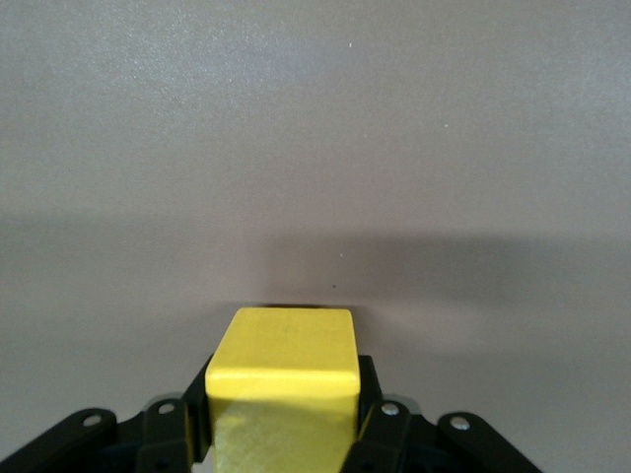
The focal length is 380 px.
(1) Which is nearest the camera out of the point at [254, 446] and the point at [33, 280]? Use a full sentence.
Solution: Of the point at [254, 446] and the point at [33, 280], the lower depth value goes to the point at [254, 446].
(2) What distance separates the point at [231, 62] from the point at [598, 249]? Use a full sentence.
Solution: A string stretched from the point at [231, 62] to the point at [598, 249] would measure 17.8cm.
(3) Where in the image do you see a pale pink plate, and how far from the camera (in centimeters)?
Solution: No pale pink plate in view, so I can't say.
